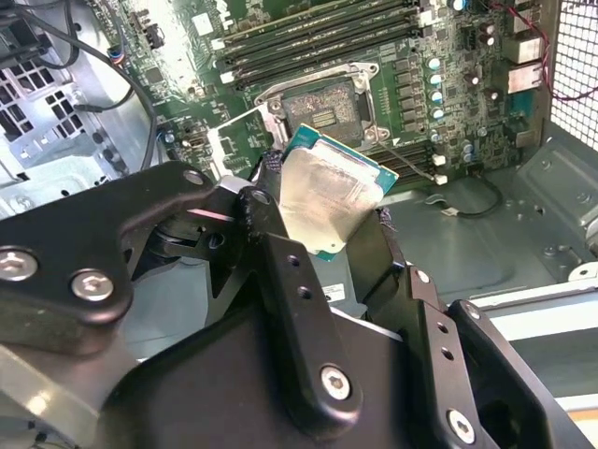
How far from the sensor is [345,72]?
289 mm

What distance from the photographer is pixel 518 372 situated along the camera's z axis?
0.301 feet

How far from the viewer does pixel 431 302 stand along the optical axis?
10.7cm

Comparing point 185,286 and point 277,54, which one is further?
point 185,286

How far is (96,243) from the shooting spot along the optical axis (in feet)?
0.225

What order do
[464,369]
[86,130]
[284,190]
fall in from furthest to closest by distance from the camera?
1. [86,130]
2. [284,190]
3. [464,369]

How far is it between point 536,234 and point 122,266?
0.282 meters

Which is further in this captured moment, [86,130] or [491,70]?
[86,130]

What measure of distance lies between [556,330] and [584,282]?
0.131ft

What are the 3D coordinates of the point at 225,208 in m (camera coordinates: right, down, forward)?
(-0.021, -0.004, 0.112)

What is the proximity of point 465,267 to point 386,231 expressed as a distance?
0.511 feet

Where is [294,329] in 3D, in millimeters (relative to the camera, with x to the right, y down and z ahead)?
(0, 20, 68)

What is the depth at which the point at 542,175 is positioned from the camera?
0.263m

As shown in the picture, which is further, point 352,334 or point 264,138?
point 264,138

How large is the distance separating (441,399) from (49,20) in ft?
1.121

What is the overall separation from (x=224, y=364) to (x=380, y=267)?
78 millimetres

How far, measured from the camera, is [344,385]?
6.2 cm

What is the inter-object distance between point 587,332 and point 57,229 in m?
0.297

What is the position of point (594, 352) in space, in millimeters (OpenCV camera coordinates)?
(199, 87, 245)

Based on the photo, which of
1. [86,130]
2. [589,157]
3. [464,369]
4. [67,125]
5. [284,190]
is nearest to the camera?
[464,369]

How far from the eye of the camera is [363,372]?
0.075 meters

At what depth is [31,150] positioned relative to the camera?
26.5 cm

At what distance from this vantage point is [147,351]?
276 millimetres
